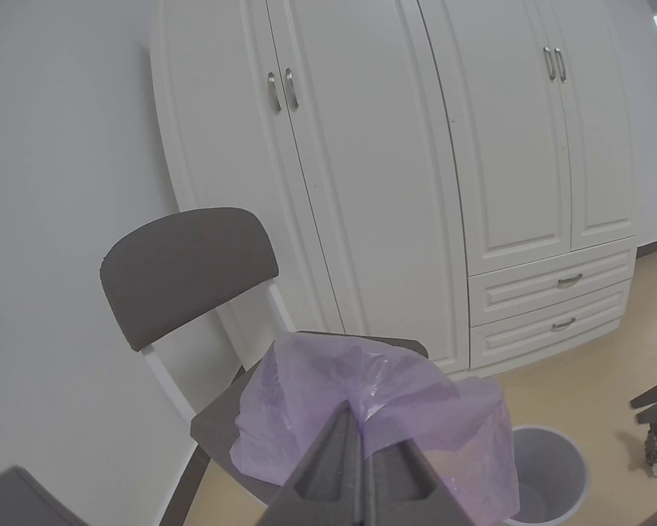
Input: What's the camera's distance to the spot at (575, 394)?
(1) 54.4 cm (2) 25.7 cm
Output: 1
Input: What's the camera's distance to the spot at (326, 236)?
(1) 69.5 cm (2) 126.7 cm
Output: 1
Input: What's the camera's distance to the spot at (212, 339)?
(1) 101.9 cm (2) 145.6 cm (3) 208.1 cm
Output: 1
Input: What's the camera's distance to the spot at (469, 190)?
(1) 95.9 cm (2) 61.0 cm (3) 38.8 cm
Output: 2
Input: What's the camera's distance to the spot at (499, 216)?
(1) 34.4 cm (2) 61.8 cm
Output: 2
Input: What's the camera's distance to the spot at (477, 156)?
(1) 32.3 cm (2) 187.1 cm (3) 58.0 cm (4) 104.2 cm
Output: 3
